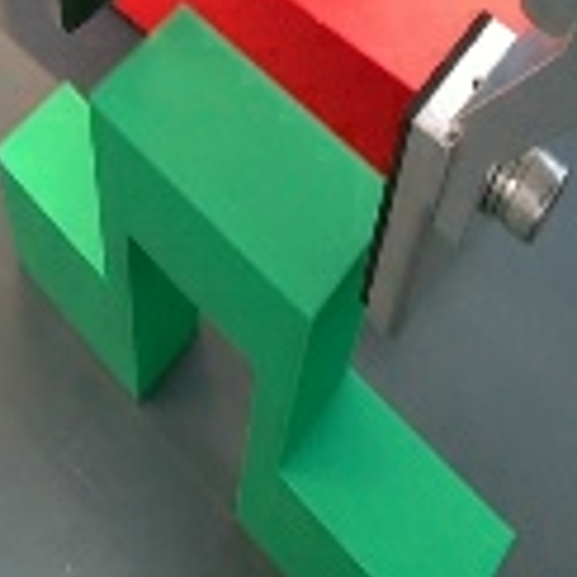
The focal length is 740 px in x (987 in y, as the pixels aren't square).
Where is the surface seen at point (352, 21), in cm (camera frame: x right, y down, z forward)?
(2.0, -6.4, 23.7)

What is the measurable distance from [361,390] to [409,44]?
88 mm

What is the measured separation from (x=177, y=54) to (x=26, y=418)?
112 millimetres

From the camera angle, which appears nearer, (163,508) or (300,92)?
(163,508)

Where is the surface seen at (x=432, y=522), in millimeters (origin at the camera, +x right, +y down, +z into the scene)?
(34, 42, 184)

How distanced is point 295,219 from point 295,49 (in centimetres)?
11.4

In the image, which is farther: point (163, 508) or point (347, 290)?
point (163, 508)

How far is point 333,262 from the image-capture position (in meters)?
0.144

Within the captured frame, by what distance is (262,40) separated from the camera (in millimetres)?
257

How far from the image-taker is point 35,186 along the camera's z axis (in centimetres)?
20.8

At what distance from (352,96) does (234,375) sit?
7.8 cm

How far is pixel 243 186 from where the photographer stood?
0.486 feet

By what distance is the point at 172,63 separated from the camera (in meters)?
0.159

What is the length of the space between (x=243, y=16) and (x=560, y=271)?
132 mm

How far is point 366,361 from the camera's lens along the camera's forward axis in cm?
25.1

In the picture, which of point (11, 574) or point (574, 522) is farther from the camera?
point (574, 522)

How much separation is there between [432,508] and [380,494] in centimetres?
1.3

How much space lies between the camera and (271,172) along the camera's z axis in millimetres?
151

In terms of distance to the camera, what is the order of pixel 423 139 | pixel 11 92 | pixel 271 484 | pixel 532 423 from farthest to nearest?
pixel 11 92, pixel 532 423, pixel 271 484, pixel 423 139

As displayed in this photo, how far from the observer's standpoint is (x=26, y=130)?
216 millimetres

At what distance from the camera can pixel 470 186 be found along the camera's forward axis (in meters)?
0.114

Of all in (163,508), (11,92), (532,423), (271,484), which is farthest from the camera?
(11,92)

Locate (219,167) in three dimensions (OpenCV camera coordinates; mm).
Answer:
(-14, -18, 149)
